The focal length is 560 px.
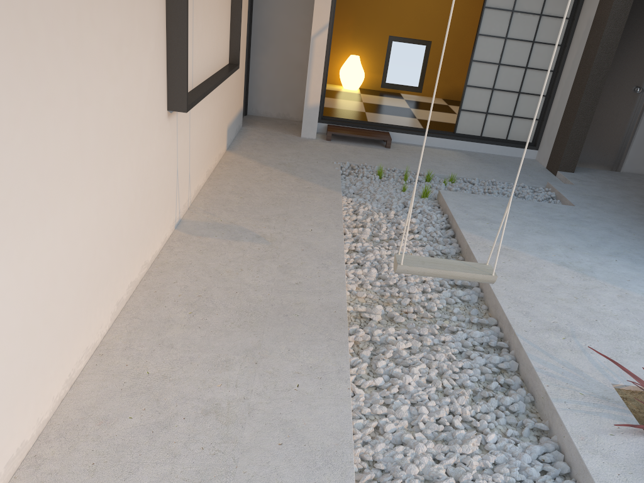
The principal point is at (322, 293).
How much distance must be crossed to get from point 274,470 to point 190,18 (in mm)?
2636

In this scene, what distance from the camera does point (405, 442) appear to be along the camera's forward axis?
2.11 meters

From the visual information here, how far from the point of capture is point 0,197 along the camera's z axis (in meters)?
1.48

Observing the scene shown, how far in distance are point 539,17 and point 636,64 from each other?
3.59ft

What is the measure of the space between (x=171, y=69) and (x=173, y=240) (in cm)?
97

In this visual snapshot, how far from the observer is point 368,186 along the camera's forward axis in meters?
4.84

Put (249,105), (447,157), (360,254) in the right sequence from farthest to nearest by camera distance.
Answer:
(249,105), (447,157), (360,254)

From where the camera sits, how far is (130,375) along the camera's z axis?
7.27 feet

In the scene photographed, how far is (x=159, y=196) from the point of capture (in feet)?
10.0

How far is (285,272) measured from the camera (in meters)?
3.17

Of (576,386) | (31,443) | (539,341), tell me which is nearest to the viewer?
(31,443)

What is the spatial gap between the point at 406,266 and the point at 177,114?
5.61 ft

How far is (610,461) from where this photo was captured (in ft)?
6.64

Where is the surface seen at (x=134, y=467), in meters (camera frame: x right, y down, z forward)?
(-0.61, 0.57, 1.81)

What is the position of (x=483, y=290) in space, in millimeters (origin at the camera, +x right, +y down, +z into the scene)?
(959, -19, 3302)

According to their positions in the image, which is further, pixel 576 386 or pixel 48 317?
pixel 576 386

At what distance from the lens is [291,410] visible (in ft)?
7.03

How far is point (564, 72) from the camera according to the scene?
5.93 metres

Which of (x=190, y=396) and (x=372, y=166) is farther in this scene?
(x=372, y=166)

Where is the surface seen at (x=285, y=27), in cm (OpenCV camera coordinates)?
(-41, -299, 623)

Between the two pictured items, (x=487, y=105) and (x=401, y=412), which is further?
(x=487, y=105)

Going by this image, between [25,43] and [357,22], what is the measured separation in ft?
25.2

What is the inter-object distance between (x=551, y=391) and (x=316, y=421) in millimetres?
1033
